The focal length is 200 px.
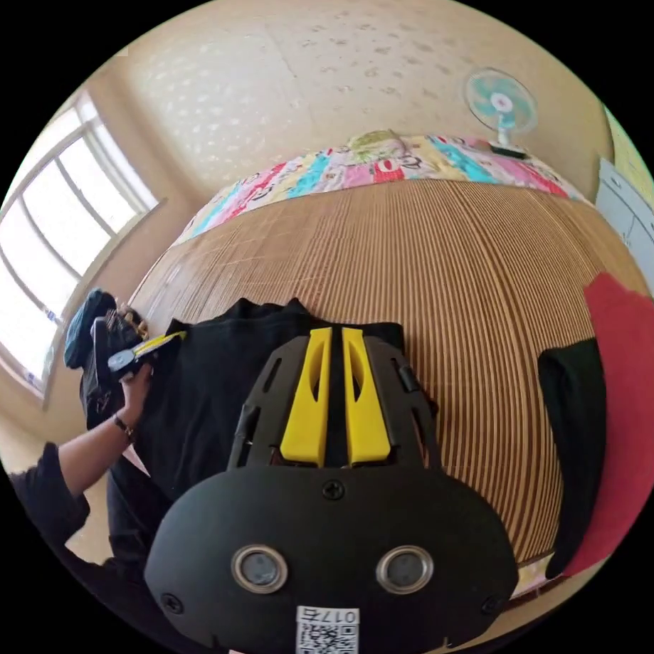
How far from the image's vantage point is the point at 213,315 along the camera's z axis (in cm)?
45.2

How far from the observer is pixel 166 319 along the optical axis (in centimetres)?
54.3

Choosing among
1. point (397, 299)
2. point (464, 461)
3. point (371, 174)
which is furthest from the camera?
point (371, 174)

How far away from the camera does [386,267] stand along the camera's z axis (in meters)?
0.36

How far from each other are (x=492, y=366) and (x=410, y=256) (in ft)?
0.81

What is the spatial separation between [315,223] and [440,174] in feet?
1.64

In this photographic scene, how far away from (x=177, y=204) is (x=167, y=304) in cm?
166.8

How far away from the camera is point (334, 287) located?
1.217ft

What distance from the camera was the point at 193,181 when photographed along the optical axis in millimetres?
1397

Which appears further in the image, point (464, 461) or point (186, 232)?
point (186, 232)

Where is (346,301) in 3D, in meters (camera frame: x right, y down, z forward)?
(0.035, -0.045, 0.343)

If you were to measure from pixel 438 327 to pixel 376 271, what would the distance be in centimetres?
15.8

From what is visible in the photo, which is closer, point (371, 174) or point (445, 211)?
point (445, 211)

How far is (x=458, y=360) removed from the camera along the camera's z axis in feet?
0.75

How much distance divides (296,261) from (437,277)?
0.31 metres

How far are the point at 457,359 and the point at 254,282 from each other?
452 mm

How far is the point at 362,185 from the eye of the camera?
1.970 feet

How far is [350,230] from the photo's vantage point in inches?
18.07

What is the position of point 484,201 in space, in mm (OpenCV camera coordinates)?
(440, -364, 389)

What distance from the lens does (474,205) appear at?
390 mm

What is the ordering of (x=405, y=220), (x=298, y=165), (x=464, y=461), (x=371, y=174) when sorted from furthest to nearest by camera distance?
1. (x=298, y=165)
2. (x=371, y=174)
3. (x=405, y=220)
4. (x=464, y=461)

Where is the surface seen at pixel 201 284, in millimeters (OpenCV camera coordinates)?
(-412, -143, 568)

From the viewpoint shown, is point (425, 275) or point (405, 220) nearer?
point (425, 275)
